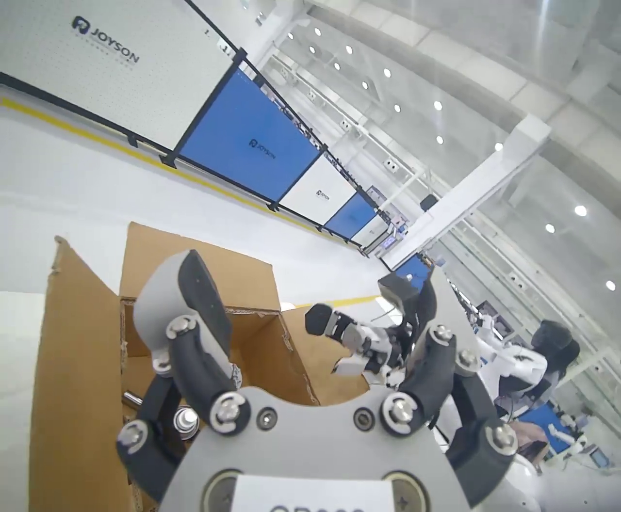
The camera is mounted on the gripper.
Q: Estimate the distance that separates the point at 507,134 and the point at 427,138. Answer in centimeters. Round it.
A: 251cm
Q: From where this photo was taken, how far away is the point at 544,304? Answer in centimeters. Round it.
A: 744cm
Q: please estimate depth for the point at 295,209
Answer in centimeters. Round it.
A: 372cm
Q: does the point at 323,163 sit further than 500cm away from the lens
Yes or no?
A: no
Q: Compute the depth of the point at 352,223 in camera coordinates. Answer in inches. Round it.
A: 204in
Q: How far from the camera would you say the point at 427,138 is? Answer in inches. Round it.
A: 319in
